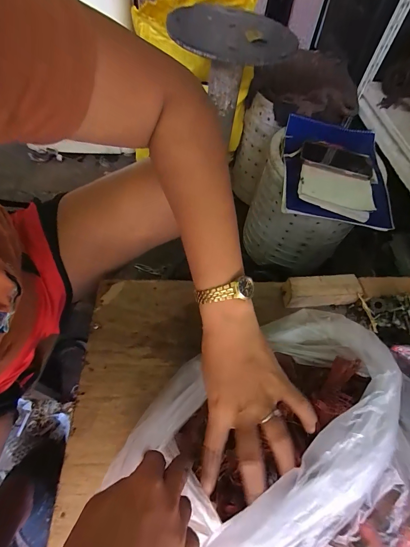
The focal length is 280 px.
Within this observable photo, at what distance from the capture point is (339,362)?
0.298 meters

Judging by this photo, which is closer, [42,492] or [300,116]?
[42,492]

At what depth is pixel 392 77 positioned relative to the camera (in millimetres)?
697

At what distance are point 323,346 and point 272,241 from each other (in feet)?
1.559

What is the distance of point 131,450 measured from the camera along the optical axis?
28.4 cm

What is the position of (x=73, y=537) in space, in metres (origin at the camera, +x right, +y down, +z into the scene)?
(-0.082, 0.165, 0.180)

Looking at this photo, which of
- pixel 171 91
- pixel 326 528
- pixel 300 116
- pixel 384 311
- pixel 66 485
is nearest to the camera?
pixel 326 528

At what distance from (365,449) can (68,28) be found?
35.9 cm

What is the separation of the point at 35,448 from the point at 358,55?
1.175 metres

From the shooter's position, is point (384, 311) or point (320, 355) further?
point (384, 311)

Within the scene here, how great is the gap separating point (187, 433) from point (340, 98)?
75.1cm

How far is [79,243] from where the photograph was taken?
1.562 feet

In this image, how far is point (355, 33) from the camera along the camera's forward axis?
824mm

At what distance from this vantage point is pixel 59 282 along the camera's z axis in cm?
47.2

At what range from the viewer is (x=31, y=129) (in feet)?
0.708

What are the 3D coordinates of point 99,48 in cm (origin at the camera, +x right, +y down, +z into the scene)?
(-7.2, -15.4, 19.9)

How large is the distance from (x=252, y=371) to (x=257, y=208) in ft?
1.915

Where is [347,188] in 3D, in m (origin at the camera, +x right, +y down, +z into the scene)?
(0.300, -0.179, 0.586)

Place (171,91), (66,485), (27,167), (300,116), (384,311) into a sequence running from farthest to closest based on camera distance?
(27,167) → (300,116) → (384,311) → (66,485) → (171,91)

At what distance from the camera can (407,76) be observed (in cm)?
68.4

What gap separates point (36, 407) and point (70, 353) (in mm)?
129

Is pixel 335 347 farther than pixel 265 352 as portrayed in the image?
Yes

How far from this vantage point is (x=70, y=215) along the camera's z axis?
1.460 feet
